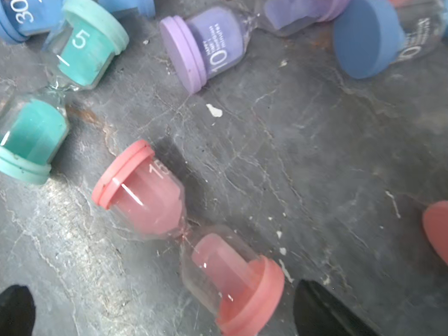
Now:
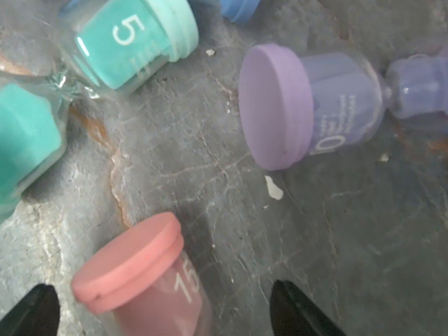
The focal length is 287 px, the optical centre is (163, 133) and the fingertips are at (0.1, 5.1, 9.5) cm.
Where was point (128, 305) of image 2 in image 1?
[123, 190]
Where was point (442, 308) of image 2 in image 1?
[363, 148]
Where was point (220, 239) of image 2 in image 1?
[189, 156]
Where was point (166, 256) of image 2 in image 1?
[139, 154]
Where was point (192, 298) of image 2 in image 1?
[163, 177]
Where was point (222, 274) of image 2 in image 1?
[198, 178]
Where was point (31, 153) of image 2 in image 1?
[47, 135]
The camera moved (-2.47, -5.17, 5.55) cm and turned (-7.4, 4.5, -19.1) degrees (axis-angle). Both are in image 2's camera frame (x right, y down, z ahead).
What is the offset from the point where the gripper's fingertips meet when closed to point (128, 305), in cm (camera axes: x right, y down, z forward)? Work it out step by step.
Match in image 1: (123, 190)
Lens distortion: small
Corrected for the turn = (123, 190) rotated by (7.4, -4.5, 19.1) degrees = (90, 134)
Disparity in y = 134 - 305 = -171 px
Pixels from centre = 134 - 133 = 1 px
Depth = (focal length * move down - pixels from centre * move ahead) / disparity = (287 * (-5.17) - 1 * 5.55) / (-171) = (-1483.79 - 5.55) / (-171) = -1489.34 / (-171) = 8.7 cm
Right of the camera ≈ -1.1 cm
Down from the camera ≈ 4.9 cm
Offset = (right, down, depth) - fingertips = (-1.1, 4.9, 8.7) - (0.1, 5.1, 9.5) = (-1.2, -0.2, -0.8) cm
Would closing now pinch that exact spot? yes
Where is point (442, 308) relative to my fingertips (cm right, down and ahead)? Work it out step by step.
Match in image 1: (363, 148)
Lens distortion: small
Corrected for the turn = (363, 148) rotated by (7.4, -4.5, 19.1) degrees = (321, 169)
Disparity in y = 169 - 308 = -139 px
Pixels from centre = 169 - 133 = 36 px
Depth = (focal length * move down - pixels from centre * move ahead) / disparity = (287 * (-5.17) - 36 * 5.55) / (-139) = (-1483.79 - 199.8) / (-139) = -1683.59 / (-139) = 12.1 cm
Right of the camera ≈ 11.8 cm
Down from the camera ≈ 6.9 cm
Offset = (right, down, depth) - fingertips = (11.8, 6.9, 12.1) - (0.1, 5.1, 9.5) = (11.7, 1.8, 2.6) cm
Would closing now pinch that exact spot? no
